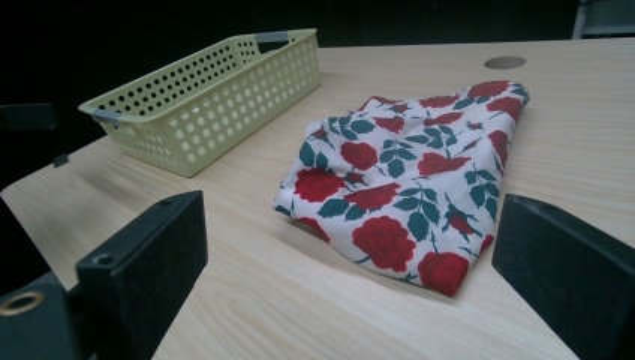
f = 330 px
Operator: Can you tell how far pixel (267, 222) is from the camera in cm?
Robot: 28.5 centimetres
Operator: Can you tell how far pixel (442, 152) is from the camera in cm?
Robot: 27.5 centimetres
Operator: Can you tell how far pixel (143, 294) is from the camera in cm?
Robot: 6.5 centimetres
